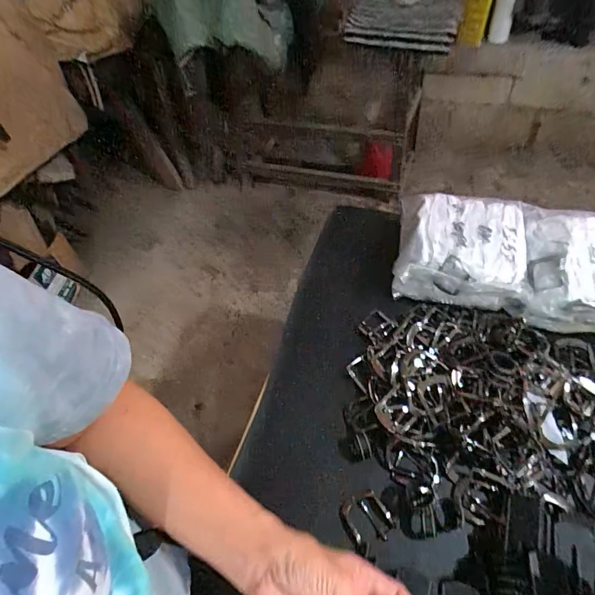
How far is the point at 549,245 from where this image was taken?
0.52m

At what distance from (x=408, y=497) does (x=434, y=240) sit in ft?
1.07

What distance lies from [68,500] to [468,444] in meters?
0.38

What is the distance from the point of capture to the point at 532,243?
0.53m

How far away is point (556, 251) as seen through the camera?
0.50 metres

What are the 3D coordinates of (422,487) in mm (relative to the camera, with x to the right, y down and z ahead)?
(142, 215, 417)

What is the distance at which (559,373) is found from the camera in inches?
18.05

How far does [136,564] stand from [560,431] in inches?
17.45

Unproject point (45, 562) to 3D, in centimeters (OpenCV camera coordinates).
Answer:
(-12.4, 13.2, 19.0)

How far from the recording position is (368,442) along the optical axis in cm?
44.9

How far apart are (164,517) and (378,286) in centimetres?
41.0

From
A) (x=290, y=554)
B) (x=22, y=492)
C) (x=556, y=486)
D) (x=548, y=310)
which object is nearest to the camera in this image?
(x=22, y=492)

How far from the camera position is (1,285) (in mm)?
222

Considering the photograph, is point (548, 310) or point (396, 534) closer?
point (396, 534)

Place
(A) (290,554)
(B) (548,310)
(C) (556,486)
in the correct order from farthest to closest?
(B) (548,310), (C) (556,486), (A) (290,554)

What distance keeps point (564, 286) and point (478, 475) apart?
26.4 cm

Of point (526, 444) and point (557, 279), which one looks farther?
point (557, 279)

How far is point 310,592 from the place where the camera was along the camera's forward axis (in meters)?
0.27

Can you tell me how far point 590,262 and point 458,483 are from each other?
13.33 inches

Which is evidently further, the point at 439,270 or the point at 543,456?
the point at 439,270

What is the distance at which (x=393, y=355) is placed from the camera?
1.649ft

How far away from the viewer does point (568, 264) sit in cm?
48.9

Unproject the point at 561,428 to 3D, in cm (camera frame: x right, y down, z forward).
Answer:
(30.4, 15.0, 41.9)
